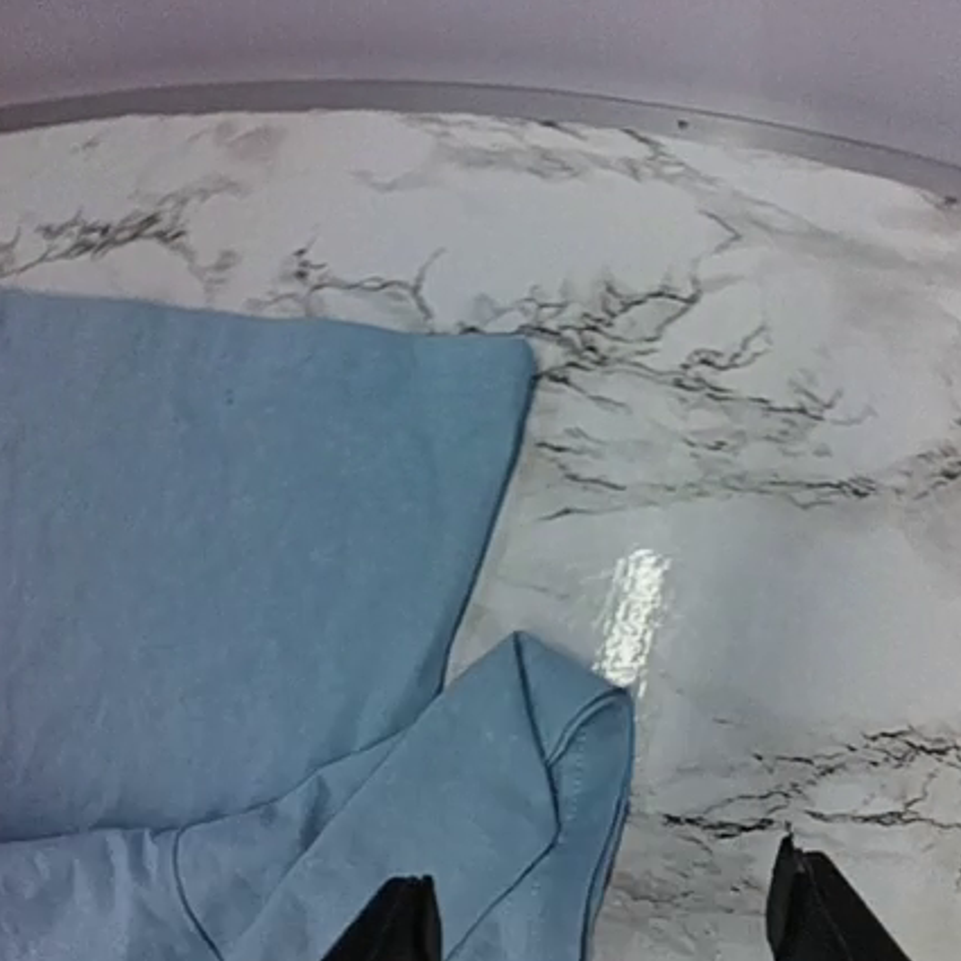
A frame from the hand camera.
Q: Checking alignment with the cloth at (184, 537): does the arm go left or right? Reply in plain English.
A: To line up with the cloth at (184, 537), the gripper must shift left.
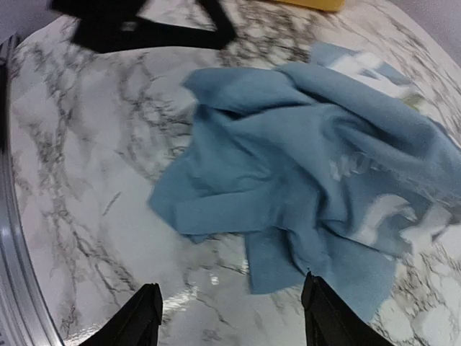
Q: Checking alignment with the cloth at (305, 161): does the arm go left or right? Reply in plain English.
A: To line up with the cloth at (305, 161), the gripper must shift right.
